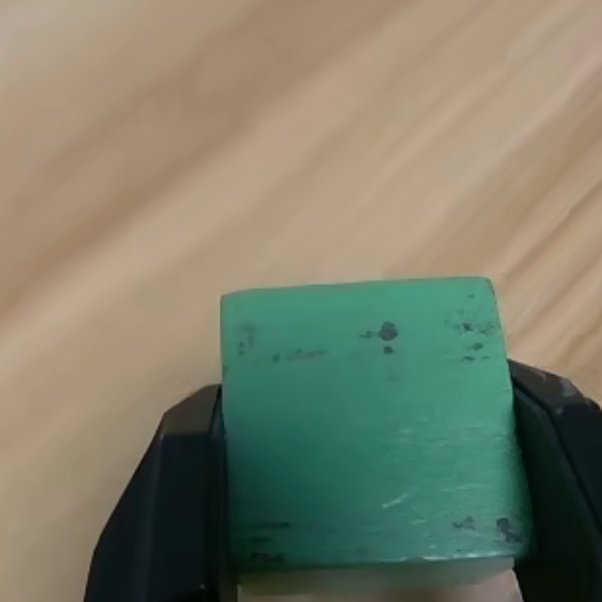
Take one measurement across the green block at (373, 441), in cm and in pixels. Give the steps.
True span ≈ 4.3 cm
Opposite edges: (362, 281), (382, 565)
Span in the image = √((382 − 362)² + (565 − 281)²) = 285 px
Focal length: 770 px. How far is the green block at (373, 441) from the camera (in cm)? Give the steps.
Distance from the camera = focal length × true span / span in the image = 770 × 4.3 / 285 = 11.6 cm
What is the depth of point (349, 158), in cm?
21.9
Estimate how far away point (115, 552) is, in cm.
9.2
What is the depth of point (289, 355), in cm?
11.7
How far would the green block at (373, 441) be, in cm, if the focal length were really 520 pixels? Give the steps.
Distance from the camera = focal length × true span / span in the image = 520 × 4.3 / 285 = 7.8 cm
